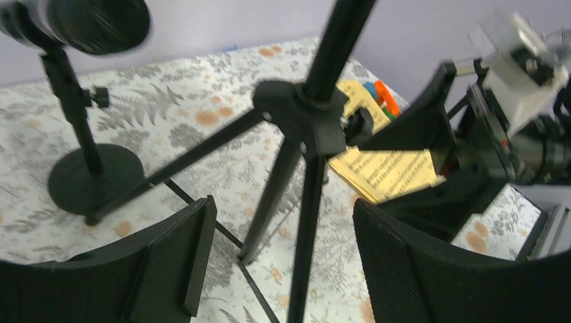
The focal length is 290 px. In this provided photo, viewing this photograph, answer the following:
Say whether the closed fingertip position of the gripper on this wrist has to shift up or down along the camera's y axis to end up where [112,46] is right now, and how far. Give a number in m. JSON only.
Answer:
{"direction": "up", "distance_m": 0.088}

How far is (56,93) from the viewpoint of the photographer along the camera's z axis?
0.275 m

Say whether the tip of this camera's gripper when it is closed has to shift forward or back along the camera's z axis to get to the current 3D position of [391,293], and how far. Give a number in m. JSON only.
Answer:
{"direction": "back", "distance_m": 0.055}

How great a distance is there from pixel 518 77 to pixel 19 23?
34.6cm

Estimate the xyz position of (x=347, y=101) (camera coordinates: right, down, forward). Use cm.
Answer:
(4.1, -4.2, 19.4)

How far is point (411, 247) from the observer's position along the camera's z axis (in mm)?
81

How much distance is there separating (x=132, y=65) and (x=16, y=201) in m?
0.320

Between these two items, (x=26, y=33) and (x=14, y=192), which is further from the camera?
(x=14, y=192)

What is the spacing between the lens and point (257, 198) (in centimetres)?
44.6

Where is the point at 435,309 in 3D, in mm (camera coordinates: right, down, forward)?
(34, 33, 66)

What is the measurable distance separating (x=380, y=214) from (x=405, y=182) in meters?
0.481

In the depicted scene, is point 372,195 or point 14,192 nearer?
point 14,192

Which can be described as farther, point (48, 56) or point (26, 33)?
point (48, 56)

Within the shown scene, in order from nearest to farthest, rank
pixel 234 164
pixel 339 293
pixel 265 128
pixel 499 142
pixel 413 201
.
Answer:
pixel 499 142 < pixel 413 201 < pixel 339 293 < pixel 234 164 < pixel 265 128

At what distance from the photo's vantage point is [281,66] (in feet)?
2.293

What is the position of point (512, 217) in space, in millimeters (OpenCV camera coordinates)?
(457, 108, 581)

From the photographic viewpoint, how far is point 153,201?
0.399 m

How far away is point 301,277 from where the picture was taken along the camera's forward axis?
0.652 ft

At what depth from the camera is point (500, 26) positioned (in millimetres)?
185

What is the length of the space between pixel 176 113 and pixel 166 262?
0.467 meters

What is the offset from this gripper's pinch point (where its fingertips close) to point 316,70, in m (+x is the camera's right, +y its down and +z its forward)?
(0.018, -0.070, 0.009)

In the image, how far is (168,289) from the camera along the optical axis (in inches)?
3.59

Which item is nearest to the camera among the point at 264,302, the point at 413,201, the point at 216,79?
the point at 413,201

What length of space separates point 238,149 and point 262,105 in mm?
328

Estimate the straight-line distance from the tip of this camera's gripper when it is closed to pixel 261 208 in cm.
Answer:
11.9

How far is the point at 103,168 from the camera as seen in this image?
1.270 feet

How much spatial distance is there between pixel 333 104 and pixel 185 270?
12.0 centimetres
